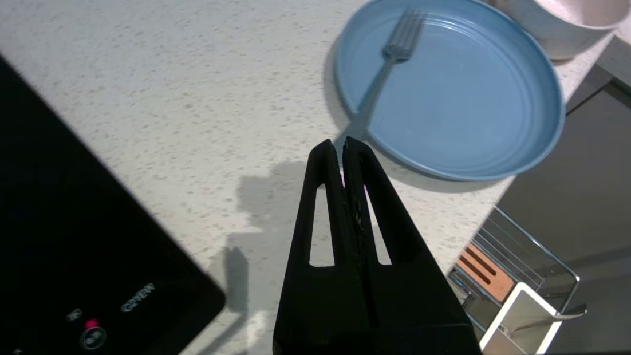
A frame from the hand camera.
- distance from camera to the wide light-blue round plate at pixel (461, 105)?
- 31.8 cm
- The slim silver-grey metal fork at pixel (386, 70) — depth?
- 32.1 cm
- So how far away from us is point (265, 289) in this picture?
- 24.3 cm
- Please determine how far apart the slim silver-grey metal fork at pixel (386, 70) and the wide light-blue round plate at pixel (461, 105) are.
- 7.1 cm
- How far is it from point (276, 73) over to the counter at pixel (176, 94)?
- 8.6 cm
- Checking: how far is the counter at pixel (176, 94) from my camera right now?
- 30.2 cm
- depth check: point (276, 73) beyond point (272, 229)?
- Yes
